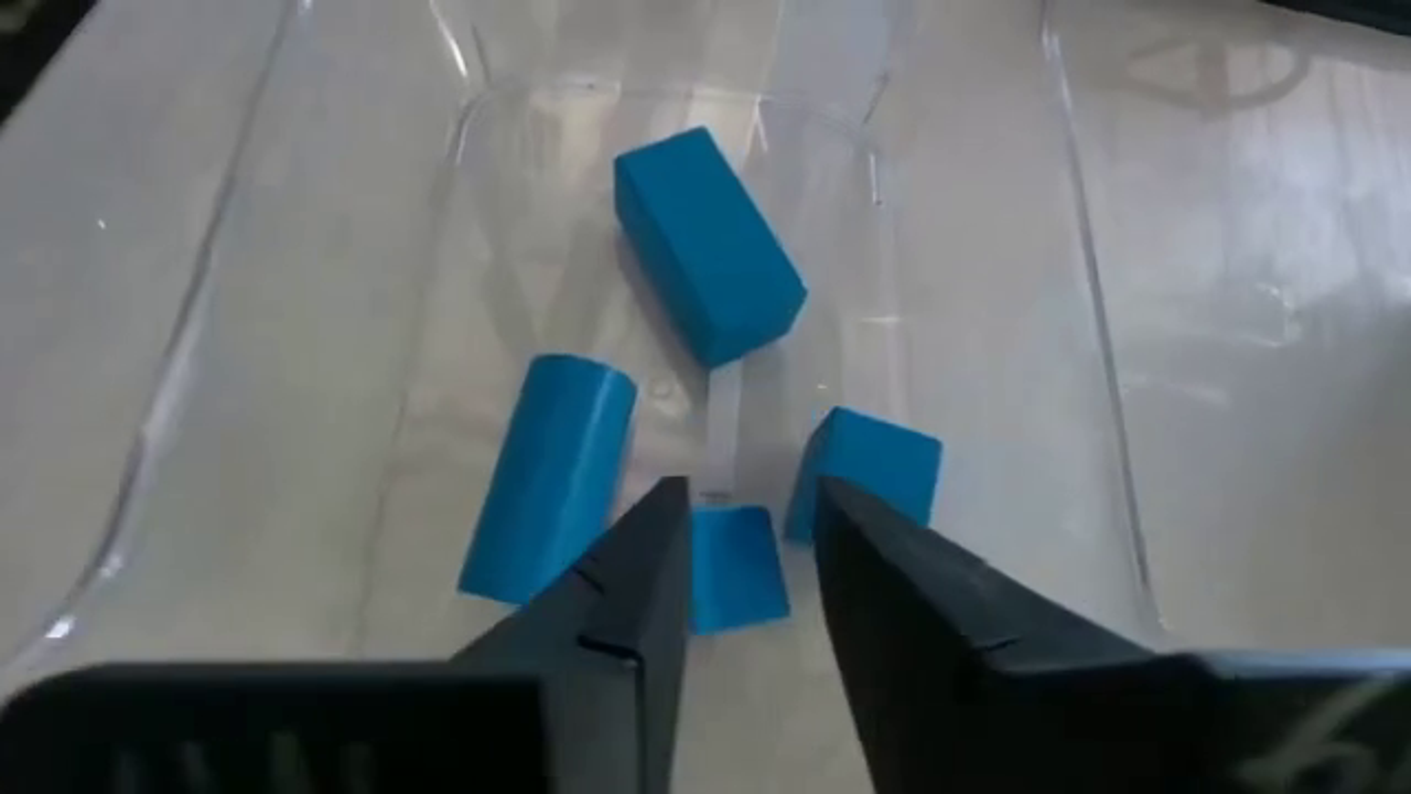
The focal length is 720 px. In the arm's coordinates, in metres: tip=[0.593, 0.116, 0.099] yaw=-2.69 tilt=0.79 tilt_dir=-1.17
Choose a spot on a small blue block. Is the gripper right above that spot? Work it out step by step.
Small blue block: at (735, 565)
Going straight down, the gripper lands at: (735, 577)
Gap right in the picture: about 0.000 m
Gap up in the picture: about 0.002 m
Picture right, in the arm's axes = (cos(yaw), sin(yaw)) = (cos(-2.69), sin(-2.69)) = (-0.900, -0.436)
Picture up, in the arm's axes = (-sin(yaw), cos(yaw)) = (0.436, -0.900)
Move = gap right * picture right + gap up * picture up = 0.000 * (-0.900, -0.436) + 0.002 * (0.436, -0.900) = (0.001, -0.002) m
Target = tip + move = (0.593, 0.116) + (0.001, -0.002) = (0.594, 0.114) m
Distance to move = sqrt(0.001^2 + (-0.002)^2) = 0.002 m
Lined up (within 0.02 m)? 0.002 < 0.02, so yes
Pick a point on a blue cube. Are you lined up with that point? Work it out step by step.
Blue cube: at (876, 468)
Going straight down, the gripper lands at: (735, 577)
Gap right in the picture: about 0.031 m
Gap up in the picture: about 0.024 m
Picture right, in the arm's axes = (cos(yaw), sin(yaw)) = (cos(-2.69), sin(-2.69)) = (-0.900, -0.436)
Picture up, in the arm's axes = (-sin(yaw), cos(yaw)) = (0.436, -0.900)
Move = gap right * picture right + gap up * picture up = 0.031 * (-0.900, -0.436) + 0.024 * (0.436, -0.900) = (-0.017, -0.035) m
Target = tip + move = (0.593, 0.116) + (-0.017, -0.035) = (0.576, 0.081) m
Distance to move = sqrt((-0.017)^2 + (-0.035)^2) = 0.039 m
Lined up (within 0.02 m)? 0.039 >= 0.02, so no
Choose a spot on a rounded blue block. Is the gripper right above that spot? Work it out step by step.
Rounded blue block: at (547, 477)
Going straight down, the gripper lands at: (735, 577)
Gap right in the picture: about -0.041 m
Gap up in the picture: about 0.018 m
Picture right, in the arm's axes = (cos(yaw), sin(yaw)) = (cos(-2.69), sin(-2.69)) = (-0.900, -0.436)
Picture up, in the arm's axes = (-sin(yaw), cos(yaw)) = (0.436, -0.900)
Move = gap right * picture right + gap up * picture up = -0.041 * (-0.900, -0.436) + 0.018 * (0.436, -0.900) = (0.045, 0.002) m
Target = tip + move = (0.593, 0.116) + (0.045, 0.002) = (0.638, 0.118) m
Distance to move = sqrt(0.045^2 + 0.002^2) = 0.045 m
Lined up (within 0.02 m)? 0.045 >= 0.02, so no
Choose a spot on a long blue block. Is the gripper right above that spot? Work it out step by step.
Long blue block: at (706, 239)
Going straight down, the gripper lands at: (735, 577)
Gap right in the picture: about -0.008 m
Gap up in the picture: about 0.082 m
Picture right, in the arm's axes = (cos(yaw), sin(yaw)) = (cos(-2.69), sin(-2.69)) = (-0.900, -0.436)
Picture up, in the arm's axes = (-sin(yaw), cos(yaw)) = (0.436, -0.900)
Move = gap right * picture right + gap up * picture up = -0.008 * (-0.900, -0.436) + 0.082 * (0.436, -0.900) = (0.043, -0.070) m
Target = tip + move = (0.593, 0.116) + (0.043, -0.070) = (0.636, 0.046) m
Distance to move = sqrt(0.043^2 + (-0.070)^2) = 0.082 m
Lined up (within 0.02 m)? 0.082 >= 0.02, so no
